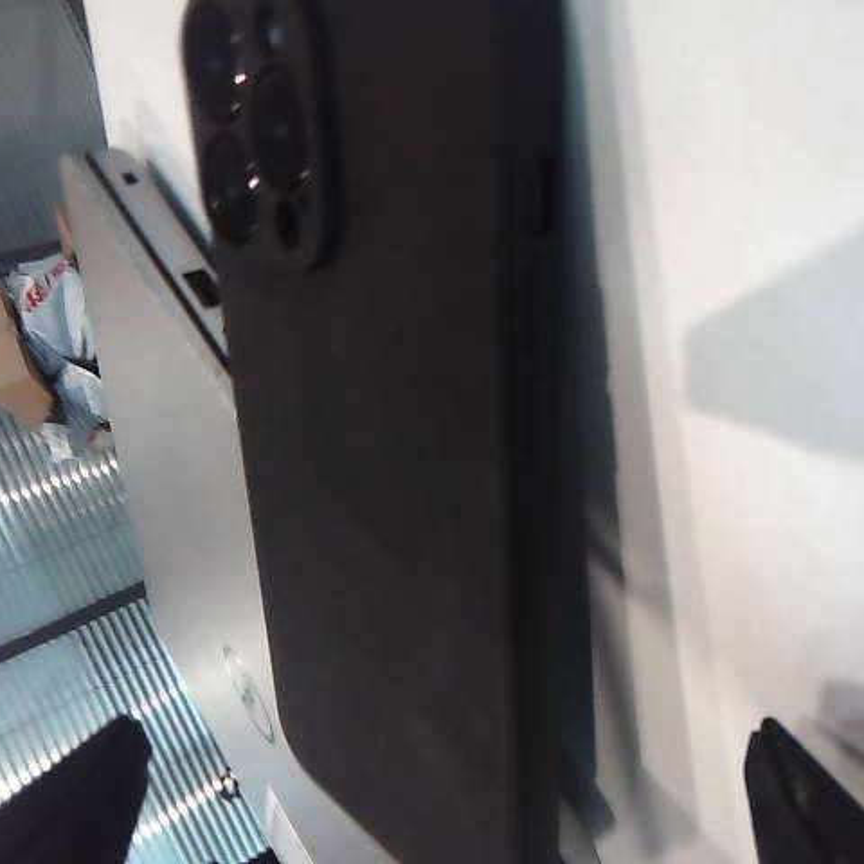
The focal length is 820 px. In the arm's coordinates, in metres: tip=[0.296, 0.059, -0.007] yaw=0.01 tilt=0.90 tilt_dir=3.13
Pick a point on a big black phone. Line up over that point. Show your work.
Big black phone: pixel (377, 135)
Spot straight below the gripper: (674, 614)
Offset right in the picture: about -0.051 m
Offset up in the picture: about 0.059 m
Picture right, in the arm's axes = (cos(yaw), sin(yaw)) = (cos(0.01), sin(0.01)) = (1.000, 0.010)
Picture up, in the arm's axes = (-sin(yaw), cos(yaw)) = (-0.010, 1.000)
Move = offset right * picture right + offset up * picture up = -0.051 * (1.000, 0.010) + 0.059 * (-0.010, 1.000) = (-0.052, 0.058) m
Goal = tip + move = (0.296, 0.059) + (-0.052, 0.058) = (0.244, 0.117) m
Length of the move = sqrt((-0.052)^2 + 0.058^2) = 0.078 m
Lined up before moving (within 0.02 m)? 0.078 >= 0.02, so no
